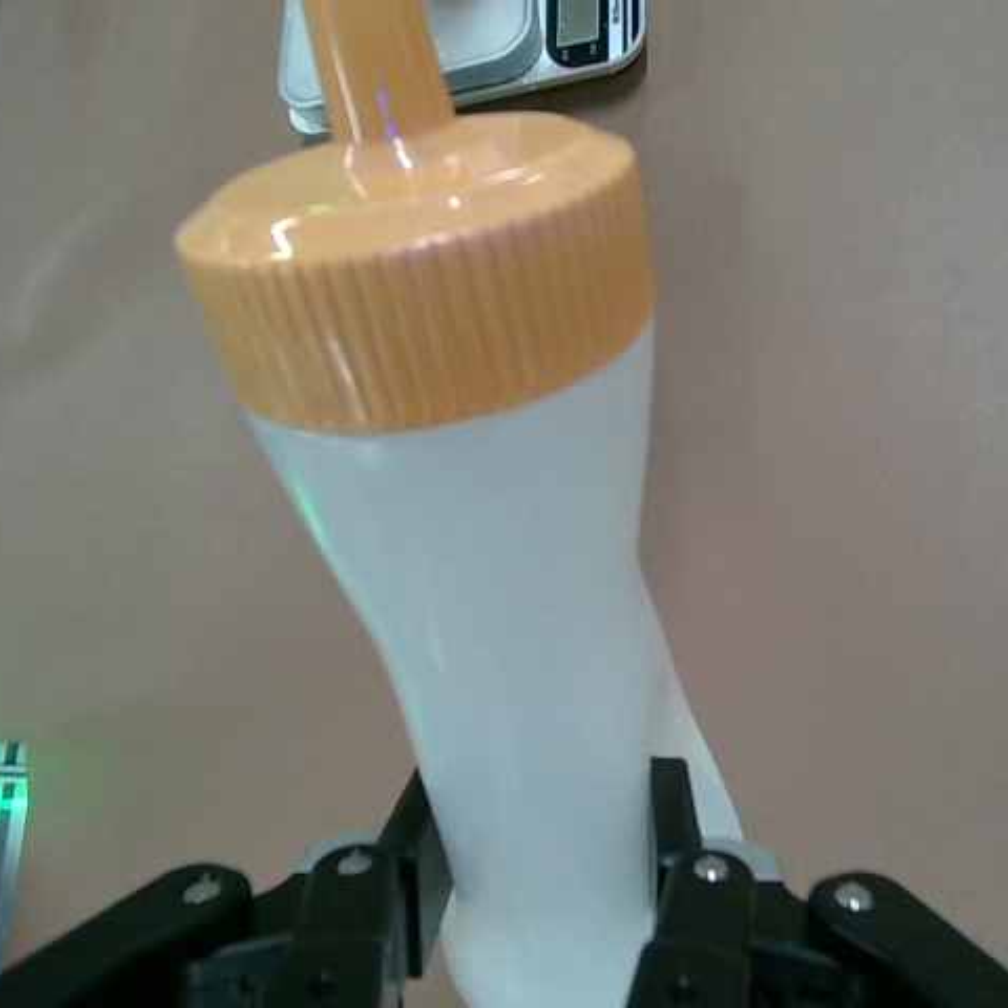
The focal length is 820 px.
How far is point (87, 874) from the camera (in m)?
0.413
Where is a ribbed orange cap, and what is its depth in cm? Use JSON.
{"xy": [431, 267], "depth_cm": 7.2}
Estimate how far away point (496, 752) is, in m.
0.109
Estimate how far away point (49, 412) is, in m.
0.486
